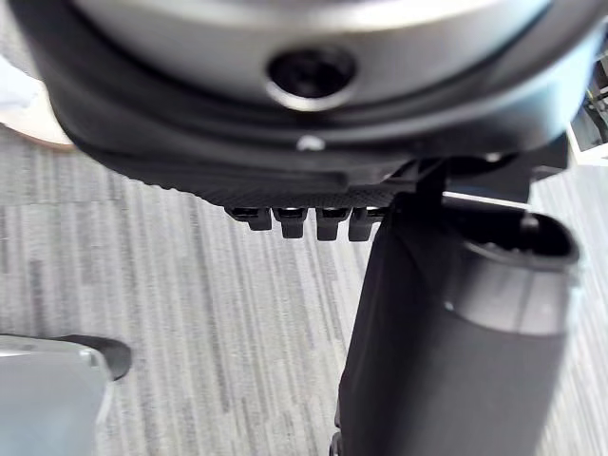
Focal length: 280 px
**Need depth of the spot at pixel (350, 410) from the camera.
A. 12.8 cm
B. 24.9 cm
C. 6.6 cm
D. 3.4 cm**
C

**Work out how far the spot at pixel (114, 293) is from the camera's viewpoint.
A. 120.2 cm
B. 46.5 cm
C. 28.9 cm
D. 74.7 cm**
B

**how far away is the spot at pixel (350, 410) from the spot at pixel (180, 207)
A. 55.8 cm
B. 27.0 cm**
A

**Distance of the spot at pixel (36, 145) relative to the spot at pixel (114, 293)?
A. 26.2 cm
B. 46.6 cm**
A

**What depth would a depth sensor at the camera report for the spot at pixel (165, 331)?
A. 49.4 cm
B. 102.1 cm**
A

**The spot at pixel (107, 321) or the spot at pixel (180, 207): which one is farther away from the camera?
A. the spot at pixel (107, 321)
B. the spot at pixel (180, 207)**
B

